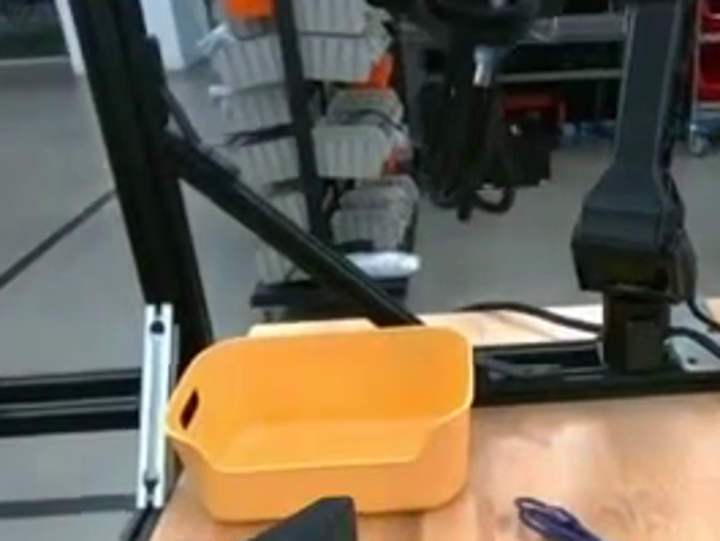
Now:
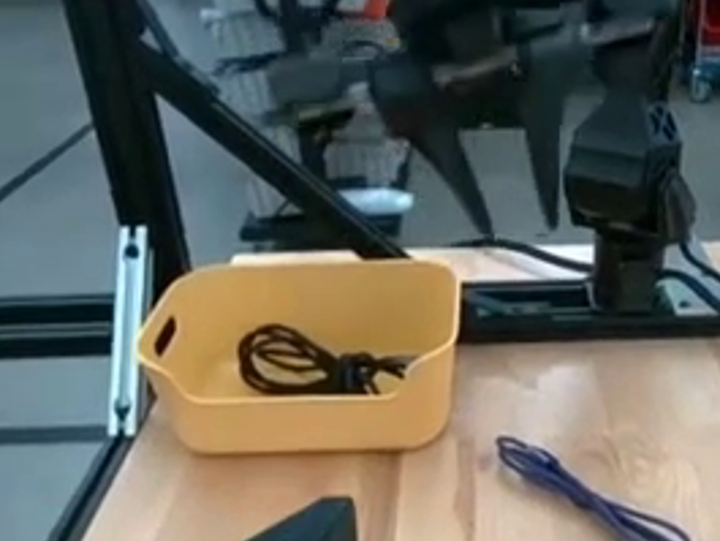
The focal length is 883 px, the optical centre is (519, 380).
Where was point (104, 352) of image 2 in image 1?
[132, 425]
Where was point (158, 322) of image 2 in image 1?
[184, 395]
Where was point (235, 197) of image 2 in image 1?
[245, 265]
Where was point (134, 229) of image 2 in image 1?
[160, 307]
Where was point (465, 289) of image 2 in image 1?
[477, 353]
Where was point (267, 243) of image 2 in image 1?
[277, 309]
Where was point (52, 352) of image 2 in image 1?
[82, 427]
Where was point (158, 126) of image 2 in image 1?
[182, 208]
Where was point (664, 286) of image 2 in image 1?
[672, 344]
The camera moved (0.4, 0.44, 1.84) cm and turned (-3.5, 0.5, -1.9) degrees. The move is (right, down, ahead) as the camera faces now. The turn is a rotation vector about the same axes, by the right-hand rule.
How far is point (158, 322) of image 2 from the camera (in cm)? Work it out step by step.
Same point in image 1: (184, 395)
Lens distortion: small
With the camera's turn undone = (184, 395) rotated by (3.5, -0.5, 1.9) degrees = (175, 330)
Disparity in x = 175 - 158 = 17 px
Pixels from centre = 175 - 519 = -344 px
Depth = (focal length * move right - pixels from centre * move ahead) / disparity = (883 * 0.4 - (-344) * 1.84) / 17 = (353.2 - (-632.96)) / 17 = 986.16 / 17 = 58.0 cm
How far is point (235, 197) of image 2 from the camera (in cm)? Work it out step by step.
Same point in image 1: (245, 265)
Lens distortion: small
With the camera's turn undone = (245, 265) rotated by (3.5, -0.5, 1.9) degrees = (239, 200)
Disparity in x = 239 - 235 = 4 px, too small to triangulate
Estimated depth ~ 288.3 cm
